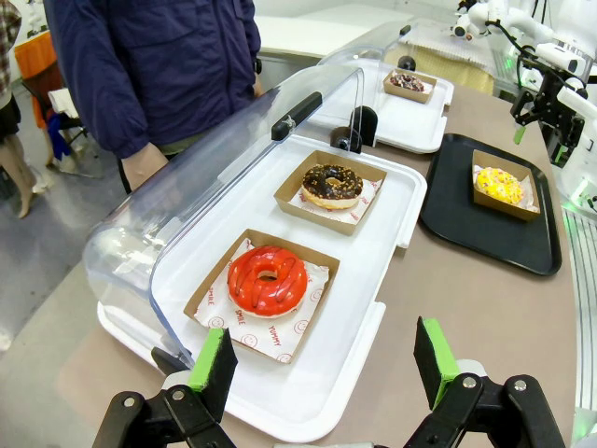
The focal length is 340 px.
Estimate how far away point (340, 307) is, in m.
0.392
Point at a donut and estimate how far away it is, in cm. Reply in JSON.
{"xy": [268, 275], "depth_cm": 38.5}
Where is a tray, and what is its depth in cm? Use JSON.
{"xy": [498, 235], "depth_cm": 48.1}
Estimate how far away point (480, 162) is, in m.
0.601
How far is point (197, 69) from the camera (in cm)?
58.5
